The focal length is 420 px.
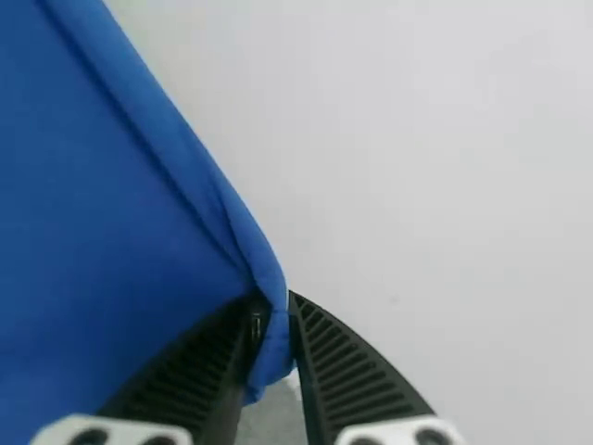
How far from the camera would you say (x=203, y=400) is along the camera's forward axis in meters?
0.083

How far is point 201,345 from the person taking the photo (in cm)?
10.1

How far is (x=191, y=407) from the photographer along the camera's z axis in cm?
8.1

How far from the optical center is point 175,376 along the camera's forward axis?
3.53 inches

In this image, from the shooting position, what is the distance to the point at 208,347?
0.101 m

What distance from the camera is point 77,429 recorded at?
7.0 centimetres

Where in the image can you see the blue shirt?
(93, 231)

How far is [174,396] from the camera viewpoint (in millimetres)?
84
